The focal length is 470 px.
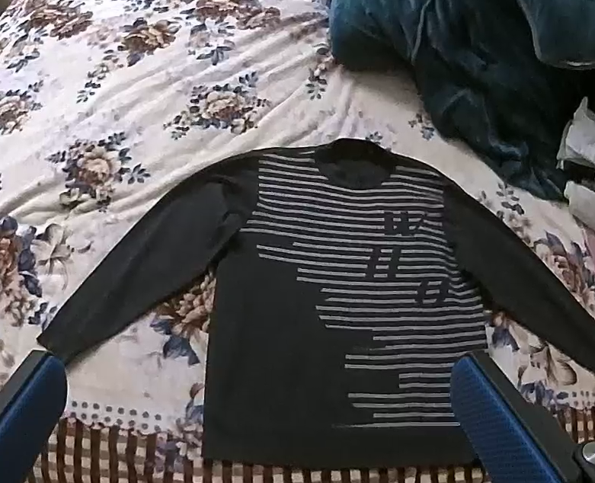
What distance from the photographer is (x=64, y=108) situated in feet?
2.894

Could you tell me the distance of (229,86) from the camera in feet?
3.195

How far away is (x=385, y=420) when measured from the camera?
61.4cm

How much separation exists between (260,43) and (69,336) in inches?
30.97

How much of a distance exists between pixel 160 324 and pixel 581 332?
0.709 m

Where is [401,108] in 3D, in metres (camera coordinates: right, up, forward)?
(0.230, 0.284, 0.970)

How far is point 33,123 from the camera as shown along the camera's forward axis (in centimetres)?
85.4

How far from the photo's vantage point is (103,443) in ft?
1.796

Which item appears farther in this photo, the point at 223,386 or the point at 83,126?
the point at 83,126

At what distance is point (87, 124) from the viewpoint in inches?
34.01

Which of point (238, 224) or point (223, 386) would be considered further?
point (238, 224)

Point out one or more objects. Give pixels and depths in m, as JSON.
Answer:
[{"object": "floral-print bedspread", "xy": [100, 96], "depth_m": 0.910}]

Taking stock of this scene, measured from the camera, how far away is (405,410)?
62.5cm

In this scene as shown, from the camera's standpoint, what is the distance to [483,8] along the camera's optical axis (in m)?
0.899

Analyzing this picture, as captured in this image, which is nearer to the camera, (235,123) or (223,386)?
(223,386)

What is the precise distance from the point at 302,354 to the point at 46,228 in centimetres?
48.2

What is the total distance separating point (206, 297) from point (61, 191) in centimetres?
34.5

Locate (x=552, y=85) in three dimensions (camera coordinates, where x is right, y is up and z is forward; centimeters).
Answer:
(57.8, 33.4, 89.3)
